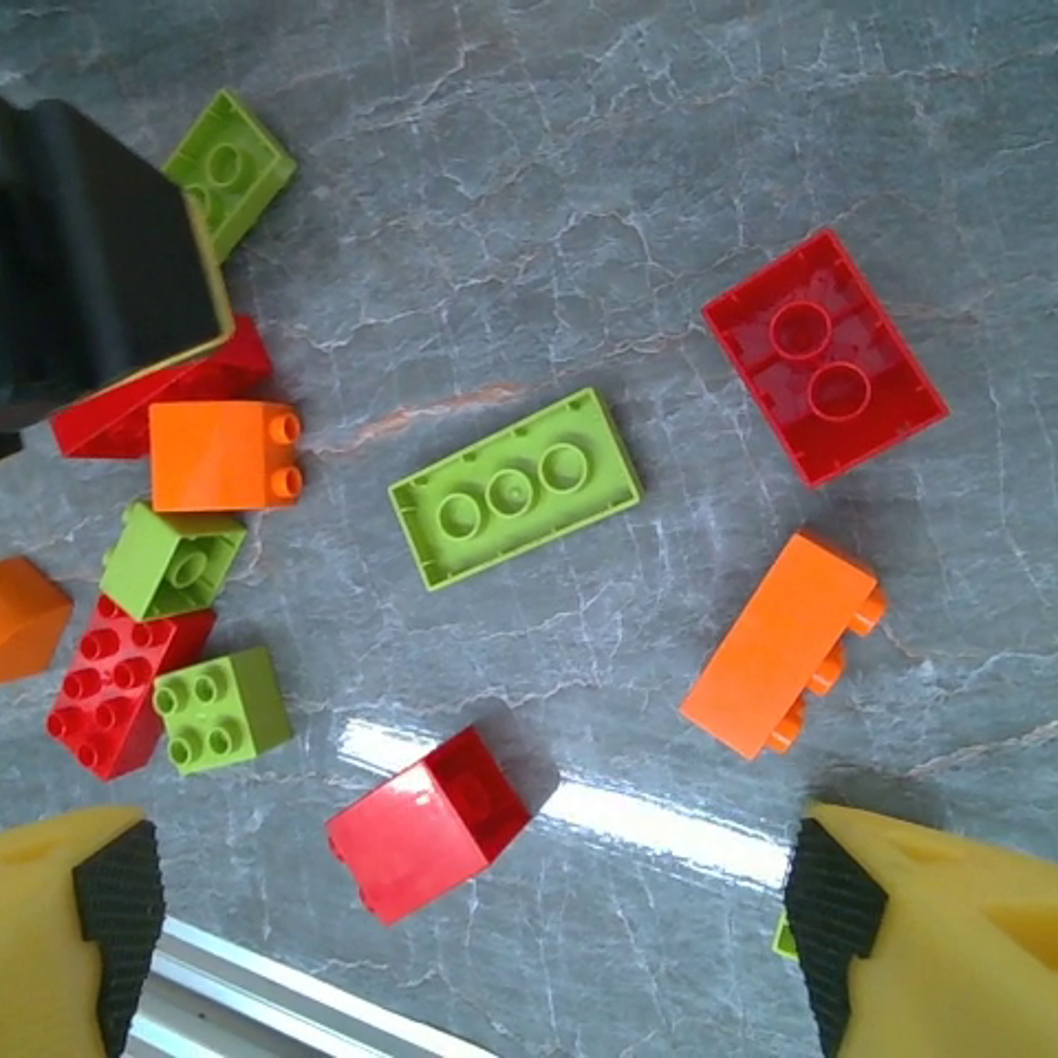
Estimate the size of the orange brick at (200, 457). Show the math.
Physical size ≈ 4.1 cm
Endpoints: (150, 457), (294, 457)
Apparent size = 294 − 150 = 144 px
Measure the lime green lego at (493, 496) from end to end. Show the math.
Physical size ≈ 6.5 cm
Endpoints: (406, 534), (621, 442)
Apparent size = √((621 − 406)² + (534 − 442)²) = 234 px
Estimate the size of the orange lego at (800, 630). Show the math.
Physical size ≈ 4.8 cm
Endpoints: (725, 744), (847, 560)
Apparent size = √((847 − 725)² + (744 − 560)²) = 221 px
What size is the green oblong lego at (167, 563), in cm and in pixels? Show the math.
Physical size ≈ 3.5 cm
Endpoints: (143, 620), (190, 513)
Apparent size = √((190 − 143)² + (620 − 513)²) = 117 px
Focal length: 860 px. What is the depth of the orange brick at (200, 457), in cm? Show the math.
Depth = focal length × physical size / apparent size = 860 × 4.1 / 144 = 24.5 cm
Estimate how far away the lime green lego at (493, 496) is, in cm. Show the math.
Depth = focal length × physical size / apparent size = 860 × 6.5 / 234 = 23.9 cm
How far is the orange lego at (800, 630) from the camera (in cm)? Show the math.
Depth = focal length × physical size / apparent size = 860 × 4.8 / 221 = 18.7 cm
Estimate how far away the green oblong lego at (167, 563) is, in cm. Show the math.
Depth = focal length × physical size / apparent size = 860 × 3.5 / 117 = 25.7 cm
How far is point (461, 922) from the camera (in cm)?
25.2
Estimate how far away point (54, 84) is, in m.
0.301
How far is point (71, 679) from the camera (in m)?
0.279
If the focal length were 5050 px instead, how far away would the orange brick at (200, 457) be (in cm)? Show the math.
Depth = focal length × physical size / apparent size = 5050 × 4.1 / 144 = 143.8 cm
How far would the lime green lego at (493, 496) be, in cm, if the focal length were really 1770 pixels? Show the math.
Depth = focal length × physical size / apparent size = 1770 × 6.5 / 234 = 49.2 cm
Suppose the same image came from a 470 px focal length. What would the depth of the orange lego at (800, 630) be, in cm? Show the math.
Depth = focal length × physical size / apparent size = 470 × 4.8 / 221 = 10.2 cm
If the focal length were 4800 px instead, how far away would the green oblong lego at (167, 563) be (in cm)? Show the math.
Depth = focal length × physical size / apparent size = 4800 × 3.5 / 117 = 143.6 cm
